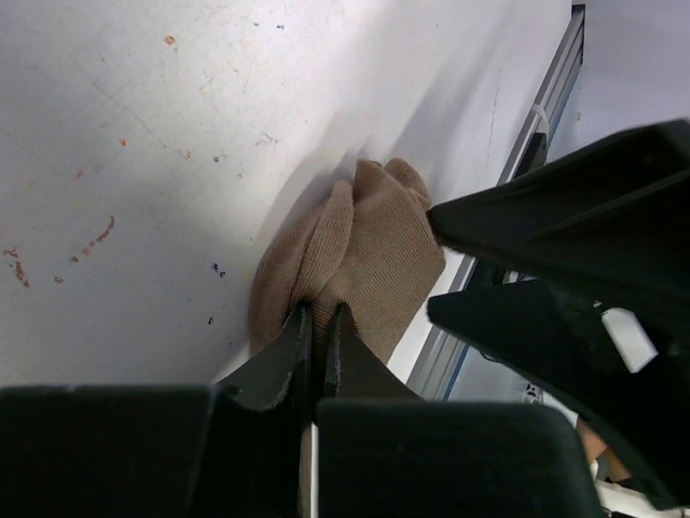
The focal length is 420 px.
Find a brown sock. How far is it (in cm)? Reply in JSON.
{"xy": [364, 253], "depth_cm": 14.2}
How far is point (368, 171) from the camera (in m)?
0.158
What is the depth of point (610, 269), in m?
0.122
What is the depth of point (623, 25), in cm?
47.1
